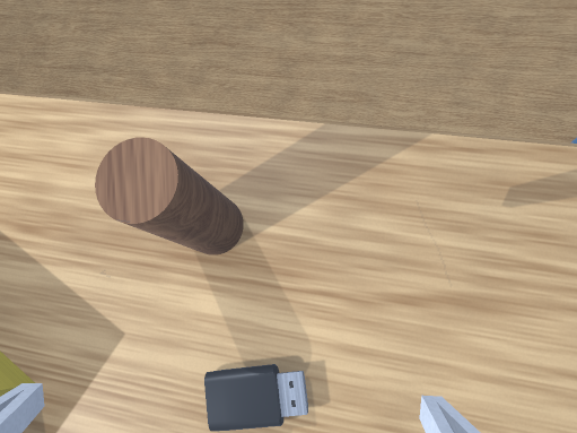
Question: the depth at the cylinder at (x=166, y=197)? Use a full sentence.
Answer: The estimated depth of the cylinder at (x=166, y=197) from the camera is 5 in.

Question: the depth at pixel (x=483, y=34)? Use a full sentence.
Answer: The estimated depth of pixel (x=483, y=34) from the camera is 45 in.

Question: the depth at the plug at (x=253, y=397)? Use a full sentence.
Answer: The estimated depth of the plug at (x=253, y=397) from the camera is 6 in.

